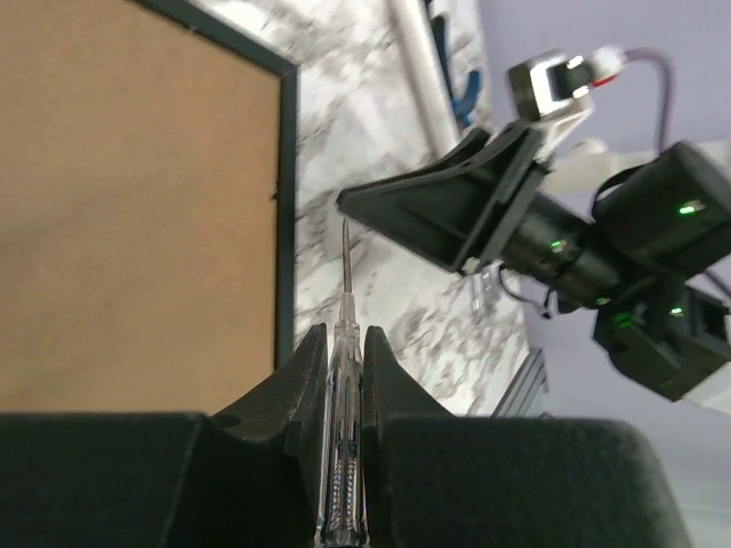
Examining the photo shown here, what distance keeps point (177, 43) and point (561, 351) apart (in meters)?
0.73

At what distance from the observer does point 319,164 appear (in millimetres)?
344

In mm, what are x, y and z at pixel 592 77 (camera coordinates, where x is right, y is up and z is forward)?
(140, 127, 277)

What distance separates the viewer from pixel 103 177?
8.17 inches

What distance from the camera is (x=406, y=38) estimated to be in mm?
433

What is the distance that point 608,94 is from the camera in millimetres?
595

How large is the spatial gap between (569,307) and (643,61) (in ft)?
1.35

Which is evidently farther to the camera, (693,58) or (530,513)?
(693,58)

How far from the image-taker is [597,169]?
0.41 meters

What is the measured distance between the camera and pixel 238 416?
2.98 inches

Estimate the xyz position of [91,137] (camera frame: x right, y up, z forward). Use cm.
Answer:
(-12.8, 6.5, 20.4)

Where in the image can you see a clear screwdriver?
(344, 377)

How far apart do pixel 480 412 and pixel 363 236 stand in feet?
1.07

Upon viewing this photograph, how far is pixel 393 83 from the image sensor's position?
434 mm

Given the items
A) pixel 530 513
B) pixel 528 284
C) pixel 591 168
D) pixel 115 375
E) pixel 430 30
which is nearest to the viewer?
pixel 530 513

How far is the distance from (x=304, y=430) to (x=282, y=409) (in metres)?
0.01

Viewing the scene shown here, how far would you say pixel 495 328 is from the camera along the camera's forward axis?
0.64m

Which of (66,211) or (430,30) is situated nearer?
(66,211)
